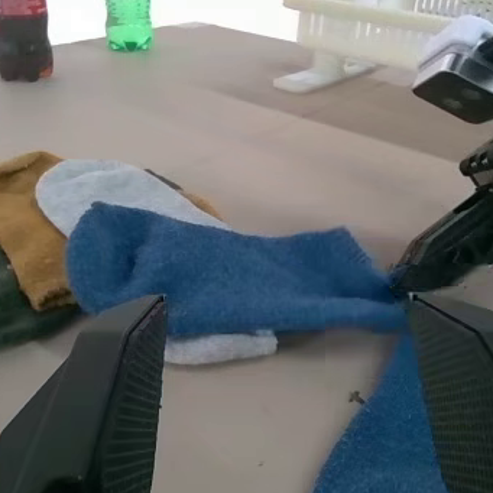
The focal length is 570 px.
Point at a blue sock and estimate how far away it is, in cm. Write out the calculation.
Position in the image: (227, 281)
Endpoints: (67, 261), (394, 296)
Size in pixels = √((394 − 67)² + (296 − 261)²) = 329 px
Physical size ≈ 16.0 cm
Depth = focal length × physical size / size in pixels = 570 × 16.0 / 329 = 27.7 cm
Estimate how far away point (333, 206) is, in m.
0.379
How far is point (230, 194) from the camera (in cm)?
39.2
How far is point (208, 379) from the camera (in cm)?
24.1
